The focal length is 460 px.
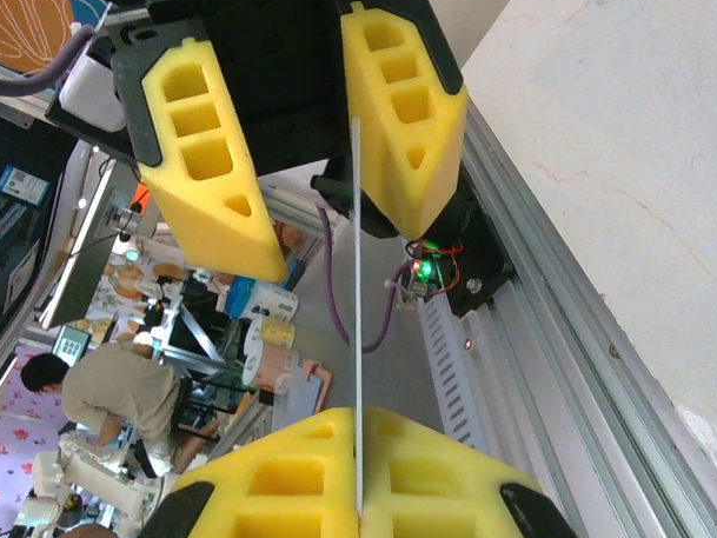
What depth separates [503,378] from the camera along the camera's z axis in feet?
1.131

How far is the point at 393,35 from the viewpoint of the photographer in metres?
0.127

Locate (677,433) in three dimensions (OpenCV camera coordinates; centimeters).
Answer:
(15.7, 8.1, 22.9)

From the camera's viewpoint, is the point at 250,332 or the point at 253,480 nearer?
the point at 253,480

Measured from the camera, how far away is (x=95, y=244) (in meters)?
0.882

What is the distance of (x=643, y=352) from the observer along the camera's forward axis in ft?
0.847

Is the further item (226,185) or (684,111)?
(684,111)

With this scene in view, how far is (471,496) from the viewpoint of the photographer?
0.202ft

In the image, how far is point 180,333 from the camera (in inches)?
150.16

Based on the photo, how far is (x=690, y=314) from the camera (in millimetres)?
243

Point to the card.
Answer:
(357, 289)

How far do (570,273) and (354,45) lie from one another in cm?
26.0

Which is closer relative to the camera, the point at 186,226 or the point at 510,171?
the point at 186,226

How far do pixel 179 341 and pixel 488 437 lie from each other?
3823mm

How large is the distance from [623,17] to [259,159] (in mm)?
359

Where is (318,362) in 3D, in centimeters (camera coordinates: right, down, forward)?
(-5.8, 13.4, 66.8)

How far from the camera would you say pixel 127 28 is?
0.132m

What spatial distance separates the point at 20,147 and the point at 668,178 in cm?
102.6
